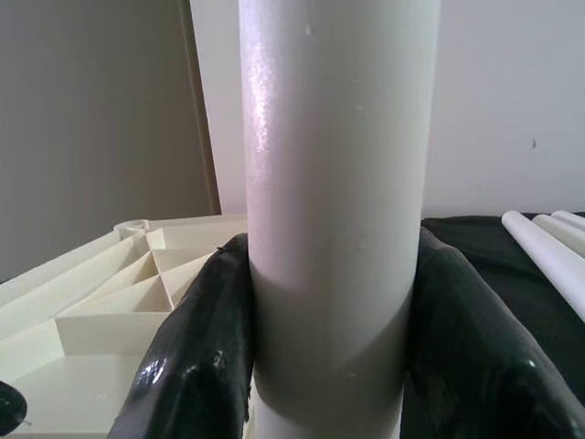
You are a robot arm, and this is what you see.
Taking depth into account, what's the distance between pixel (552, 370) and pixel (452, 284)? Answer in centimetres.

Straight line: 1.9 centimetres.

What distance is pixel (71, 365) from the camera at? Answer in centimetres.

Close to 28.8 centimetres.

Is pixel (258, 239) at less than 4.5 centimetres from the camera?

No.

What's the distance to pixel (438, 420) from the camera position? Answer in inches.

It's about 2.4 inches away.

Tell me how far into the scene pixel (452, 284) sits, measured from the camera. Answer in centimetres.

About 6.5 centimetres from the camera.

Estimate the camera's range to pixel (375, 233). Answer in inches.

2.5 inches from the camera.

